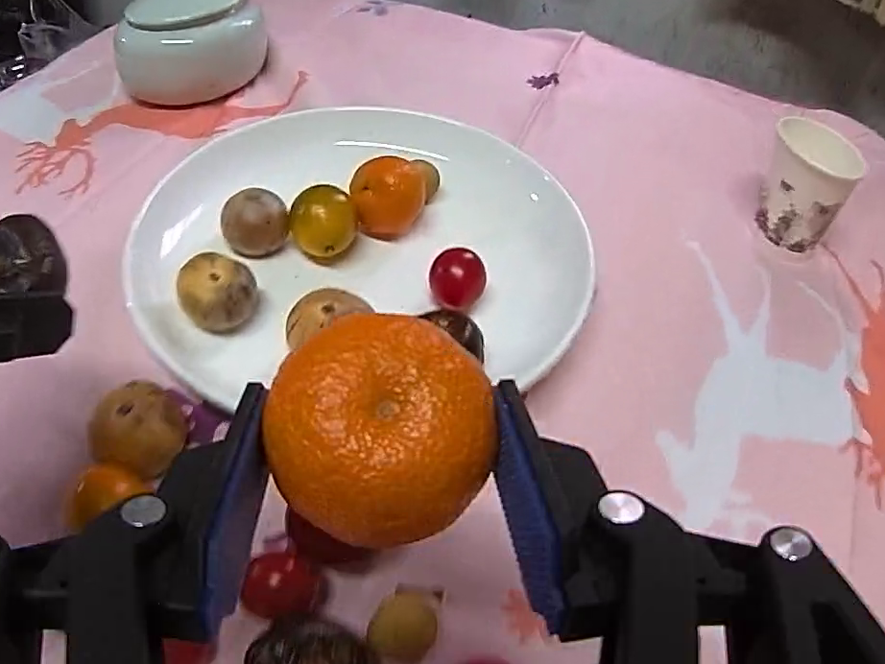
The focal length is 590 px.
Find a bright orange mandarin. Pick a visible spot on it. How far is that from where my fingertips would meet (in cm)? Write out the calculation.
Where the fingertips would meet: pixel (390, 411), depth ~ 12.9 cm
Bright orange mandarin: pixel (379, 429), depth ~ 10.3 cm
Ahead = object depth - fingertip depth = 10.3 - 12.9 = -2.6 cm
Right of the fingertips ~ -0.2 cm
Down from the fingertips ~ -0.4 cm
Distance = sqrt(ahead**2 + right**2 + down**2) = sqrt((-2.6)**2 + (-0.2)**2 + (-0.4)**2) = 2.6 cm
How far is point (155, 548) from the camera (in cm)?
6.9
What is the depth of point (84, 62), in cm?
52.6
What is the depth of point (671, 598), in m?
0.056
